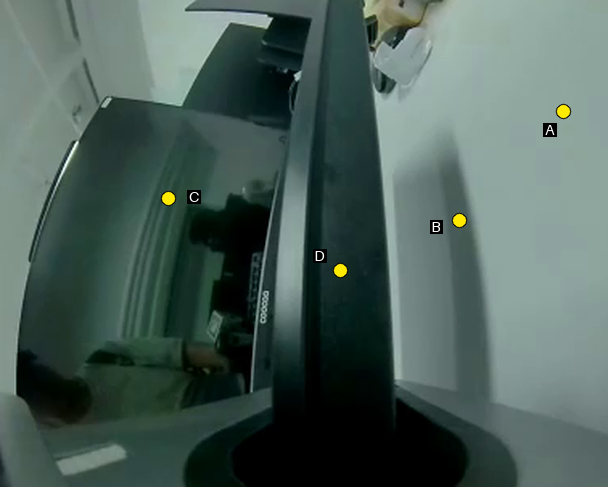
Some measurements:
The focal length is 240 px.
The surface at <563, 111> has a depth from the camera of 0.07 m.
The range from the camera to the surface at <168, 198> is 0.36 m.
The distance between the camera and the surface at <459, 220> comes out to 0.15 m.
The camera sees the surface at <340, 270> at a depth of 0.06 m.
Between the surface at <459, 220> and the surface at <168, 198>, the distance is 0.38 m.
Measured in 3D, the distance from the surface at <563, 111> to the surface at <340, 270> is 0.15 m.
